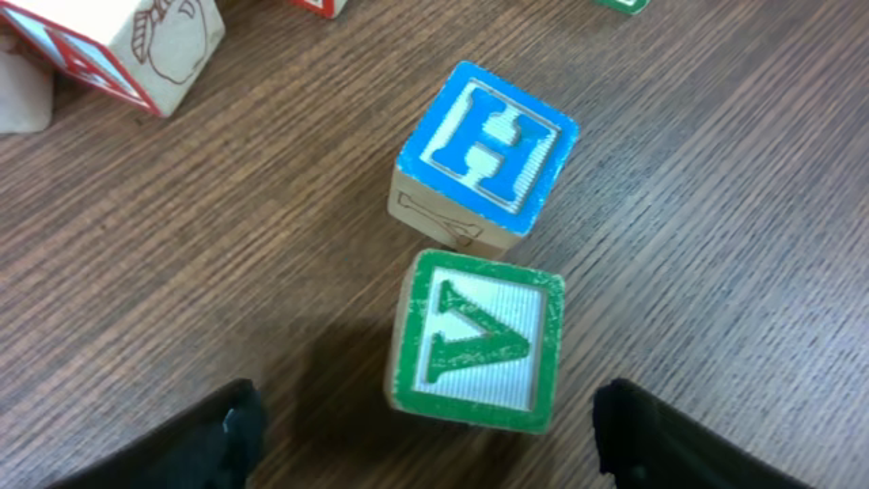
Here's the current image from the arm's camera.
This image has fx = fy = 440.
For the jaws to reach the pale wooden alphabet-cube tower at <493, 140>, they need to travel zero inches to the right, two inches up and one inch forward.
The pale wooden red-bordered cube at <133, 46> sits four inches from the gripper's fingertips.
